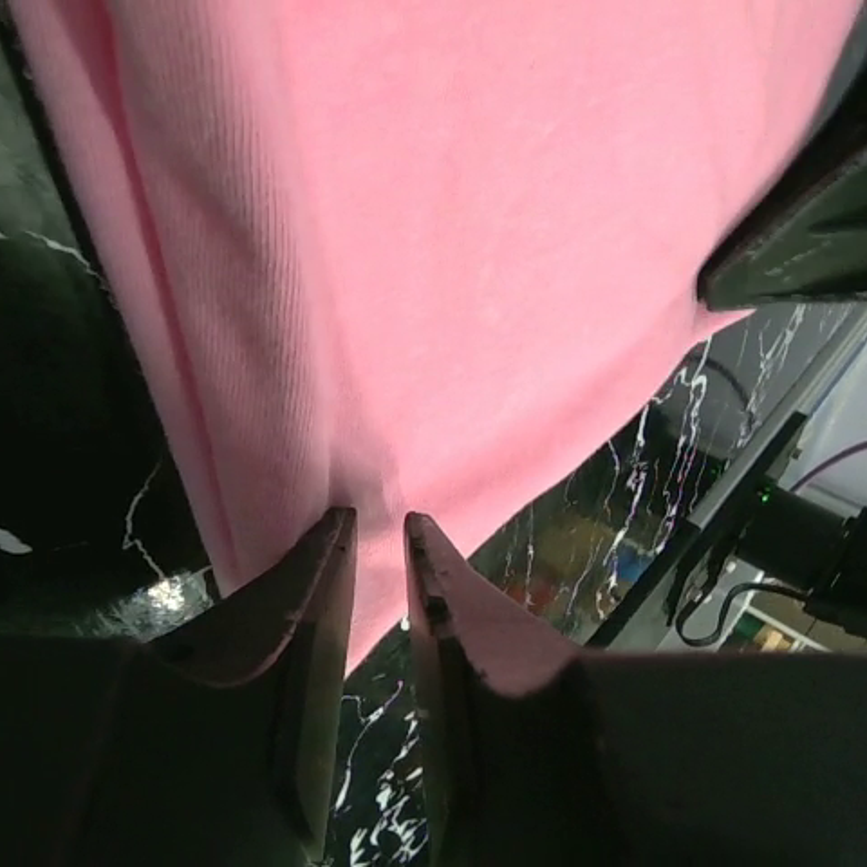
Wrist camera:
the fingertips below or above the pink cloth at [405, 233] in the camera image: below
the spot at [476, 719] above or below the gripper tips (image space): below
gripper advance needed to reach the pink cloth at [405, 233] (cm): 3
